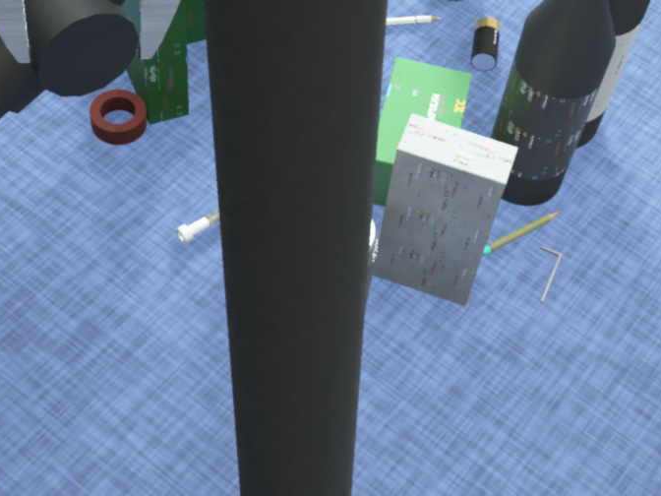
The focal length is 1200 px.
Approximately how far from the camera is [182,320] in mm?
1006

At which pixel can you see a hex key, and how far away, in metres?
[553, 272], 1.059 metres

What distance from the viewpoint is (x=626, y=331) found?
3.392 feet

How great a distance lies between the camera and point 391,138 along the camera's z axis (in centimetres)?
104.9

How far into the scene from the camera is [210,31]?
0.380 m

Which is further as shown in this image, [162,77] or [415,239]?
[162,77]

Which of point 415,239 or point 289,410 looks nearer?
point 289,410

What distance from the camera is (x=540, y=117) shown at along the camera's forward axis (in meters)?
0.999

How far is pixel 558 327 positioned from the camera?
3.381 ft

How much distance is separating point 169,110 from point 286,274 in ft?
2.265

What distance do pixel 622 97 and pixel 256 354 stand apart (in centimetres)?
78.3

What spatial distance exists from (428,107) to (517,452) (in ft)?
1.038

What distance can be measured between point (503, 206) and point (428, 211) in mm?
174

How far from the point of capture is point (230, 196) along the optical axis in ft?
1.412

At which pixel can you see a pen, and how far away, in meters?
(518, 233), 1.074 meters

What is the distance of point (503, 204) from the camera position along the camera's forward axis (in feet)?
3.608

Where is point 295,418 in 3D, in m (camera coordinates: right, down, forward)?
(-0.015, 0.075, 0.526)

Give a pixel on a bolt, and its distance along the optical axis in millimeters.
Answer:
(197, 227), 1044 millimeters

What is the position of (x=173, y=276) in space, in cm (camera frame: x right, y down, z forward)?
(-13.4, 2.4, 102.9)

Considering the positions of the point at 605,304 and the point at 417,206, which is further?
the point at 605,304
